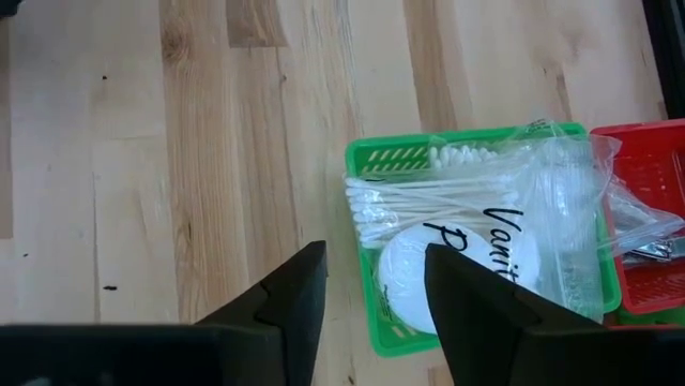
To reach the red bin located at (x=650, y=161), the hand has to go right.
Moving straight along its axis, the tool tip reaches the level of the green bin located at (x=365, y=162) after 3.5 in.
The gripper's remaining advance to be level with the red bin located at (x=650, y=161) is 7.1 in.
